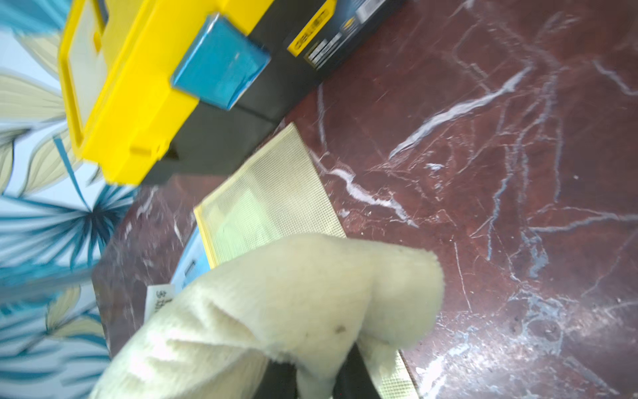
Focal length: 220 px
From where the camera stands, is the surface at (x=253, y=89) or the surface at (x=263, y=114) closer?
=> The surface at (x=253, y=89).
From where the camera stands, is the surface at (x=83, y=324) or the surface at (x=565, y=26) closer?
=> The surface at (x=565, y=26).
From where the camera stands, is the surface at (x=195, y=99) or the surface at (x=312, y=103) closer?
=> The surface at (x=195, y=99).
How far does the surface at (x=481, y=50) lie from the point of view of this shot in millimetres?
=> Approximately 207 millimetres.
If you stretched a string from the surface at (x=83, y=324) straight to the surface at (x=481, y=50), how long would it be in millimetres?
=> Approximately 1084 millimetres.
